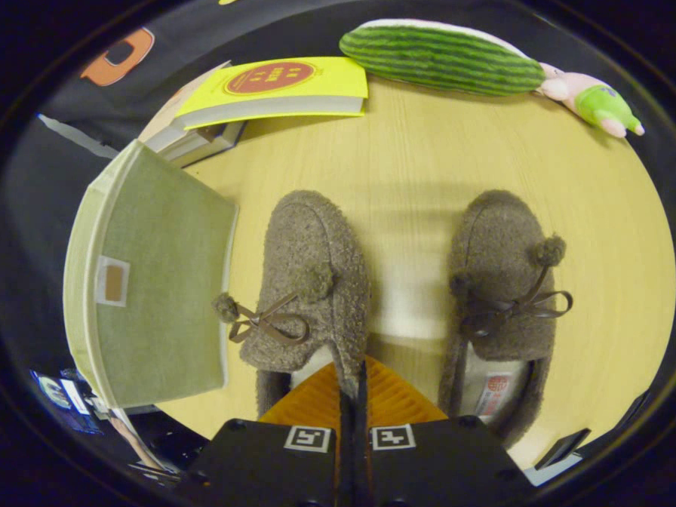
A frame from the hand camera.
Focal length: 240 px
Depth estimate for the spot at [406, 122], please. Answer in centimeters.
25.0 centimeters
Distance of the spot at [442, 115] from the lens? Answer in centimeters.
24.0 centimeters
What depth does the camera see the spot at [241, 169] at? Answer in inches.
12.0 inches
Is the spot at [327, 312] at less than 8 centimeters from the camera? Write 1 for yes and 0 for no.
0
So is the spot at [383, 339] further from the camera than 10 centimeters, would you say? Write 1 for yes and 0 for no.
1
